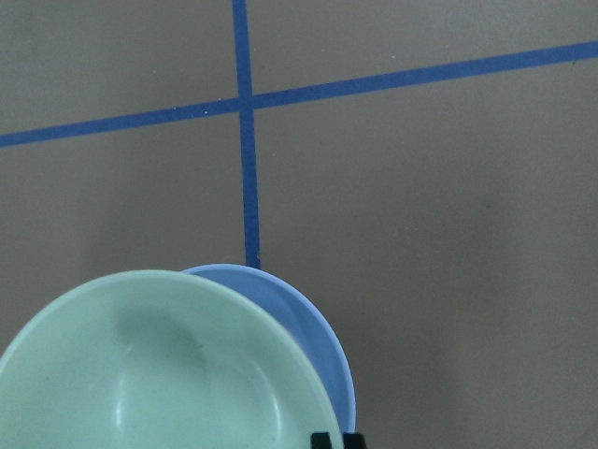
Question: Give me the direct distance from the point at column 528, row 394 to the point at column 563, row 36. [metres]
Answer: 0.208 m

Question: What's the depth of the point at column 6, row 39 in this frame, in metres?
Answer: 0.338 m

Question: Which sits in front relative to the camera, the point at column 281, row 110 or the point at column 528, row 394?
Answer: the point at column 528, row 394

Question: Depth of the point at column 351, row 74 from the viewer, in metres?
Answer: 0.277 m

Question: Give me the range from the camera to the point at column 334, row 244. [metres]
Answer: 0.269 m

